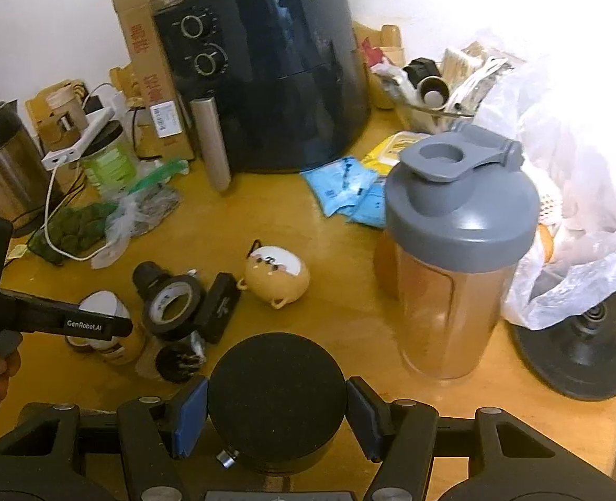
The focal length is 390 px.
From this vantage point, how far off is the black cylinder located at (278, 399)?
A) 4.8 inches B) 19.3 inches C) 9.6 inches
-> A) 4.8 inches
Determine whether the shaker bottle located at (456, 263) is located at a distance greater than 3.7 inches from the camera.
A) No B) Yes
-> B) Yes
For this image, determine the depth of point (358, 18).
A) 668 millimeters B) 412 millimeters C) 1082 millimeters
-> A) 668 millimeters
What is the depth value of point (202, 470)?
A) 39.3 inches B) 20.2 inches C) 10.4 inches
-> C) 10.4 inches
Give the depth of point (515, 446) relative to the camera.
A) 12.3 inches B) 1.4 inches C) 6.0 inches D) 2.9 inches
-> D) 2.9 inches
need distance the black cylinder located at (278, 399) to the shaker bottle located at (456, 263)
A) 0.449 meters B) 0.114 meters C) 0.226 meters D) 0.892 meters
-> B) 0.114 meters
